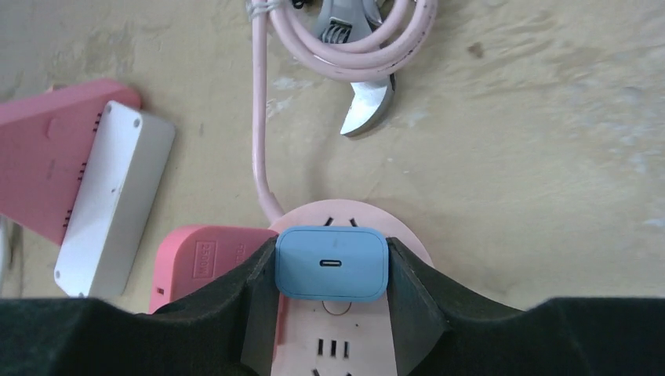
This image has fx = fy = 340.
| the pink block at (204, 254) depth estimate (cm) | 13.1 |
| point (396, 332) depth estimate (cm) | 11.8 |
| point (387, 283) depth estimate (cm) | 13.5 |
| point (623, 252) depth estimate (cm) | 15.3 |
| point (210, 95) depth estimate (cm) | 26.1 |
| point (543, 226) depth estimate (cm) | 16.6 |
